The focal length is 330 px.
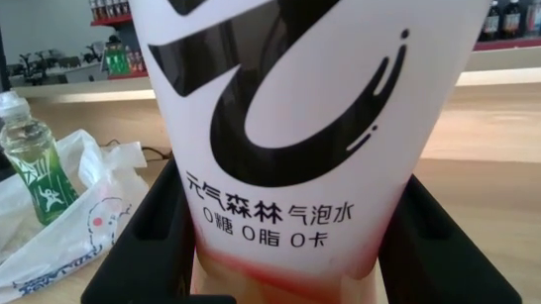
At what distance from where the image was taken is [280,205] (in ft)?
0.22

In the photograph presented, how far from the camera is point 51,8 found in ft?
12.41

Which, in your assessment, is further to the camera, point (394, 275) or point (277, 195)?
point (394, 275)

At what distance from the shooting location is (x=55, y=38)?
395.1cm

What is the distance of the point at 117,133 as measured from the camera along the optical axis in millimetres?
858

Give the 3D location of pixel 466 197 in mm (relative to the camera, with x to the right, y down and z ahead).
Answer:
(278, 65, 471)

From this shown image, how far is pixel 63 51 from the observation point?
4.04 meters

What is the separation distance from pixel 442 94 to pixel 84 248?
48.9cm

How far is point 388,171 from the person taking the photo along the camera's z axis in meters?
0.07

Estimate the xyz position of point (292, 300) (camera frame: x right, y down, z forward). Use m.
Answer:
(0.006, 0.040, 0.087)

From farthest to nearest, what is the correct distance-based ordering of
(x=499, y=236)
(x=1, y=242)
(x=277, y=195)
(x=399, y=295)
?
(x=1, y=242) → (x=499, y=236) → (x=399, y=295) → (x=277, y=195)

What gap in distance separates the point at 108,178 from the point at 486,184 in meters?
0.57

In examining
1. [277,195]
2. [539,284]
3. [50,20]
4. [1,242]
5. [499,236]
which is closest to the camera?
[277,195]

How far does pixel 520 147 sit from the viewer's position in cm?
52.9

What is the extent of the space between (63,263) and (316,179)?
0.47m

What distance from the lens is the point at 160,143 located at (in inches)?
32.09

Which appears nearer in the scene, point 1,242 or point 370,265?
point 370,265

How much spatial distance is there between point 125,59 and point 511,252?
2586mm

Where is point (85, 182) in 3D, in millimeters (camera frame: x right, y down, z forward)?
(-307, 51, 527)

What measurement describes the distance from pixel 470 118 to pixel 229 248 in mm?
569

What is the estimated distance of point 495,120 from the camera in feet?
1.72

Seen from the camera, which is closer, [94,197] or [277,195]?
[277,195]

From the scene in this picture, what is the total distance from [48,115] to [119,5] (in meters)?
1.68
